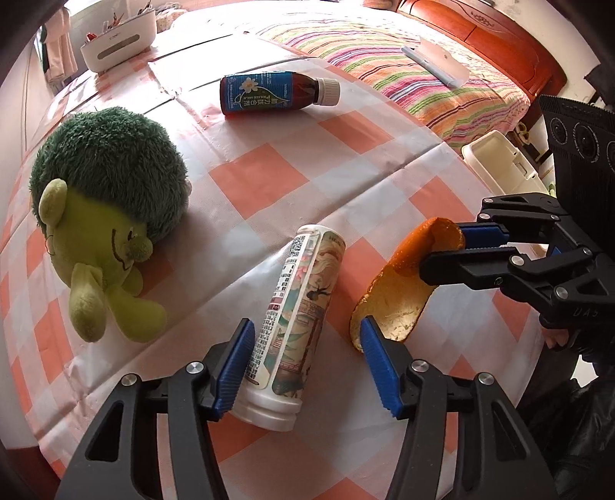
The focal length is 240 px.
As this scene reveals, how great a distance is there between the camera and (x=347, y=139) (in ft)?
0.626

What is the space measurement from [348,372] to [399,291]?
54mm

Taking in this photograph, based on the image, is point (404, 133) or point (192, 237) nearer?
point (192, 237)

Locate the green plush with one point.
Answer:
[103,207]

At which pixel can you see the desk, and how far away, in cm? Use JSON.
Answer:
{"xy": [346, 162], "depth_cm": 17.9}

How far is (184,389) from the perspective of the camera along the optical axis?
0.205 ft

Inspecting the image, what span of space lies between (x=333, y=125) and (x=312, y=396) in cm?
22.0

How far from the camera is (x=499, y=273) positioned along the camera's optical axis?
7.9cm

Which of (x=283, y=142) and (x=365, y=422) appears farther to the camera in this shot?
(x=283, y=142)

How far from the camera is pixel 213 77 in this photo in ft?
0.726

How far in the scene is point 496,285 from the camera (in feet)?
0.271

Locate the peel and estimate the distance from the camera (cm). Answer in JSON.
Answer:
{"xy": [388, 303], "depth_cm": 11.4}

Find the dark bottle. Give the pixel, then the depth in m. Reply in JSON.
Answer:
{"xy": [277, 92], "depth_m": 0.166}

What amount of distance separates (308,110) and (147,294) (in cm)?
21.4

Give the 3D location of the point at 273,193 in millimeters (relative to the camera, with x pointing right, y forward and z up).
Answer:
(-24, 159, 47)

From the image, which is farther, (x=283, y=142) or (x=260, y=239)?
(x=283, y=142)

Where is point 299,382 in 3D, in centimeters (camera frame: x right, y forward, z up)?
(-0.4, 9.4, -5.3)

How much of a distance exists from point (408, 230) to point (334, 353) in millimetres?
101

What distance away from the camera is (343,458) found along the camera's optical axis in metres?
0.101

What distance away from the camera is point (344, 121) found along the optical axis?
202 millimetres

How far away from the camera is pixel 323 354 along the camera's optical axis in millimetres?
125
